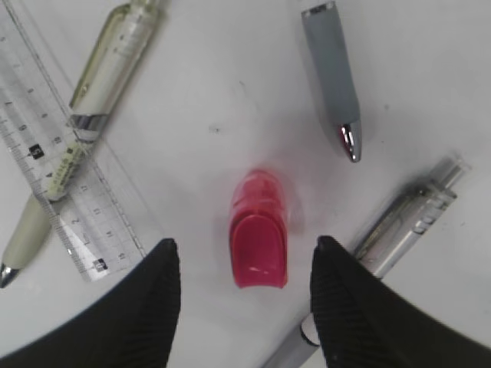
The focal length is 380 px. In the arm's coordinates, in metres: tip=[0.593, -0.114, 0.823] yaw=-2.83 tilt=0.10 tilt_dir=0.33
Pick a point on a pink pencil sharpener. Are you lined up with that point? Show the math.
Pink pencil sharpener: pixel (260, 231)
Where the gripper would land: (243, 246)
Error right in the picture: about 0.005 m
Error up in the picture: about 0.006 m
Picture right, in the arm's axes = (cos(yaw), sin(yaw)) = (cos(-2.83), sin(-2.83)) = (-0.952, -0.307)
Picture up, in the arm's axes = (-sin(yaw), cos(yaw)) = (0.307, -0.952)
Move = error right * picture right + error up * picture up = 0.005 * (-0.952, -0.307) + 0.006 * (0.307, -0.952) = (-0.003, -0.007) m
Target = tip + move = (0.593, -0.114) + (-0.003, -0.007) = (0.590, -0.121) m
Distance to move = sqrt((-0.003)^2 + (-0.007)^2) = 0.008 m
Lined up (within 0.02 m)? 0.008 < 0.02, so yes
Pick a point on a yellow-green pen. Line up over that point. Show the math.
Yellow-green pen: pixel (108, 69)
Where the gripper would land: (243, 246)
Error right in the picture: about -0.050 m
Error up in the picture: about 0.050 m
Picture right, in the arm's axes = (cos(yaw), sin(yaw)) = (cos(-2.83), sin(-2.83)) = (-0.952, -0.307)
Picture up, in the arm's axes = (-sin(yaw), cos(yaw)) = (0.307, -0.952)
Move = error right * picture right + error up * picture up = -0.050 * (-0.952, -0.307) + 0.050 * (0.307, -0.952) = (0.063, -0.032) m
Target = tip + move = (0.593, -0.114) + (0.063, -0.032) = (0.656, -0.146) m
Distance to move = sqrt(0.063^2 + (-0.032)^2) = 0.071 m
Lined up already (within 0.02 m)? 0.071 >= 0.02, so no
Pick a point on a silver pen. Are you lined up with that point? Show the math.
Silver pen: pixel (406, 215)
Where the gripper would land: (243, 246)
Error right in the picture: about 0.060 m
Error up in the picture: about -0.002 m
Picture right, in the arm's axes = (cos(yaw), sin(yaw)) = (cos(-2.83), sin(-2.83)) = (-0.952, -0.307)
Picture up, in the arm's axes = (-sin(yaw), cos(yaw)) = (0.307, -0.952)
Move = error right * picture right + error up * picture up = 0.060 * (-0.952, -0.307) + (-0.002) * (0.307, -0.952) = (-0.058, -0.017) m
Target = tip + move = (0.593, -0.114) + (-0.058, -0.017) = (0.535, -0.131) m
Distance to move = sqrt((-0.058)^2 + (-0.017)^2) = 0.060 m
Lined up (within 0.02 m)? 0.060 >= 0.02, so no
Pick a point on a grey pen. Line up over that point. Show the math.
Grey pen: pixel (334, 69)
Where the gripper would land: (243, 246)
Error right in the picture: about 0.028 m
Error up in the picture: about 0.051 m
Picture right, in the arm's axes = (cos(yaw), sin(yaw)) = (cos(-2.83), sin(-2.83)) = (-0.952, -0.307)
Picture up, in the arm's axes = (-sin(yaw), cos(yaw)) = (0.307, -0.952)
Move = error right * picture right + error up * picture up = 0.028 * (-0.952, -0.307) + 0.051 * (0.307, -0.952) = (-0.011, -0.057) m
Target = tip + move = (0.593, -0.114) + (-0.011, -0.057) = (0.582, -0.171) m
Distance to move = sqrt((-0.011)^2 + (-0.057)^2) = 0.058 m
Lined up already (within 0.02 m)? 0.058 >= 0.02, so no
